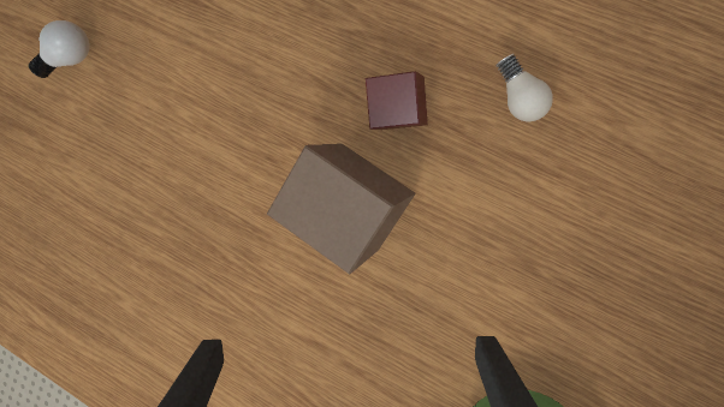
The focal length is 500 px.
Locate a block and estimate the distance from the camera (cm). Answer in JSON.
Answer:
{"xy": [339, 204], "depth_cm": 30.3}

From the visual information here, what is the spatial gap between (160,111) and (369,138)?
0.184 meters

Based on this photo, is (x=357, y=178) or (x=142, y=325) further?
(x=142, y=325)

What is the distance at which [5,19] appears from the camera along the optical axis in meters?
0.451

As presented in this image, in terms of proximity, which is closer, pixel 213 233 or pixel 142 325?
pixel 213 233

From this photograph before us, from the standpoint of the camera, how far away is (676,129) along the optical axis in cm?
30.9

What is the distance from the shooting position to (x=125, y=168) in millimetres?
434

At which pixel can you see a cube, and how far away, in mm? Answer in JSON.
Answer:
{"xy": [396, 101], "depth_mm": 323}

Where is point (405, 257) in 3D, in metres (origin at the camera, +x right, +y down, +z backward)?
(0.033, 0.040, -0.370)

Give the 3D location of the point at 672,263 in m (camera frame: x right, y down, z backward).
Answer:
(0.198, 0.038, -0.319)

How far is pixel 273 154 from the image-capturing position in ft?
1.281

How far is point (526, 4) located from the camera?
324 mm

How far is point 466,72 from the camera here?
0.341 m

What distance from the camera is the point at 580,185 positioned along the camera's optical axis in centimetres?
32.9

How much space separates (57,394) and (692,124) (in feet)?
6.397

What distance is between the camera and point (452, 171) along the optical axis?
1.154 feet

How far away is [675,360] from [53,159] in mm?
525

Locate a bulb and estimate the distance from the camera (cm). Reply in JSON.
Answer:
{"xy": [524, 91], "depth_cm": 30.7}

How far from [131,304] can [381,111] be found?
0.975ft
